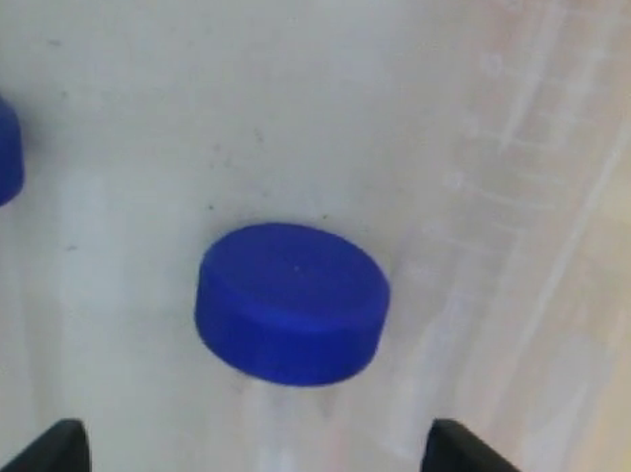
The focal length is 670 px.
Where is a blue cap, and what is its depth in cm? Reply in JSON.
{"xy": [290, 296], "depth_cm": 11.2}
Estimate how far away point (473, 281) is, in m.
0.14
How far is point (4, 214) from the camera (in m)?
0.13
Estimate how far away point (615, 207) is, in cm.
12.6
